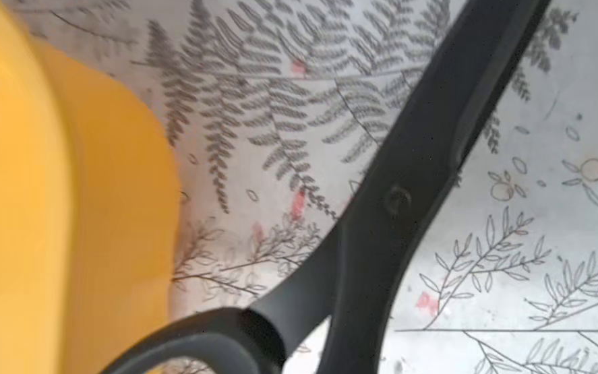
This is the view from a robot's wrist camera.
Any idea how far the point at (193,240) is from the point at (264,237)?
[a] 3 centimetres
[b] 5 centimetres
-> [a]
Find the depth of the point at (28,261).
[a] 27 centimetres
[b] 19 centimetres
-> [b]
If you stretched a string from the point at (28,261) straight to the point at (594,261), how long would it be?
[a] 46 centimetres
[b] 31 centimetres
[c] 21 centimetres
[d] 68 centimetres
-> [c]
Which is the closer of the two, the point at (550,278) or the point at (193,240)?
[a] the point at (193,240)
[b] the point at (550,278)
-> [b]
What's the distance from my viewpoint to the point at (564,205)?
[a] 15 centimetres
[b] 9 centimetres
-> [a]
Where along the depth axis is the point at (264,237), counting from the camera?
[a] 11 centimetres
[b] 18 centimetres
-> [b]
